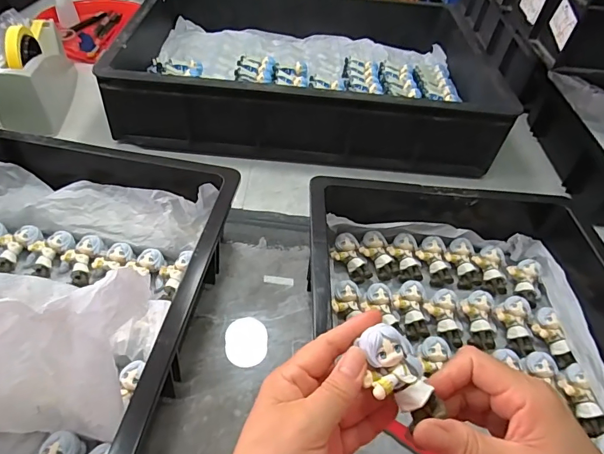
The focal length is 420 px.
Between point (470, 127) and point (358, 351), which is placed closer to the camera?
point (358, 351)

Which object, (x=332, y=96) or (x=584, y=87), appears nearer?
(x=332, y=96)

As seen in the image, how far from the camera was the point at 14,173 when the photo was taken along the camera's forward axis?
1.577ft

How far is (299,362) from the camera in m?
0.256

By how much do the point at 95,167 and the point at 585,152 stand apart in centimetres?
66.0

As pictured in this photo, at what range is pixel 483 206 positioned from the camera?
57.4 cm

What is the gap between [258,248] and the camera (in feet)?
1.695

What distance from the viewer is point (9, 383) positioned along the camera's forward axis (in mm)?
303

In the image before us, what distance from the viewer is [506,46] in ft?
2.800

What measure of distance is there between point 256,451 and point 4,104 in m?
0.611

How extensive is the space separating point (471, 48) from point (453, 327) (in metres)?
0.488

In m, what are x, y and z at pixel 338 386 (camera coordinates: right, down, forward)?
(0.020, 0.089, 0.239)

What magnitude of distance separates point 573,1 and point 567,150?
0.694ft

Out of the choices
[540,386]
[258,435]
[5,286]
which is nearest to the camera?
[258,435]

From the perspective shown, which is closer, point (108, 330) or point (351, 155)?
point (108, 330)

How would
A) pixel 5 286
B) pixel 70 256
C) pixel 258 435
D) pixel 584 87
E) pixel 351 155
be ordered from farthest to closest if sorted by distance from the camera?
1. pixel 584 87
2. pixel 351 155
3. pixel 70 256
4. pixel 5 286
5. pixel 258 435

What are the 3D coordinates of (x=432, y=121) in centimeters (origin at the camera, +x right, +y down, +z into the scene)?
(18.0, -14.7, 58.4)

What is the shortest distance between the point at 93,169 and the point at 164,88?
0.460 feet

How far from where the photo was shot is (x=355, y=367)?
0.250 metres

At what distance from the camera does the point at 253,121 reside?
1.960 ft

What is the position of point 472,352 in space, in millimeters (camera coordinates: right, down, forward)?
(104, 77, 263)

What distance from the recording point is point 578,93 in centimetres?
72.3

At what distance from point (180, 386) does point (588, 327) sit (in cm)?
40.7
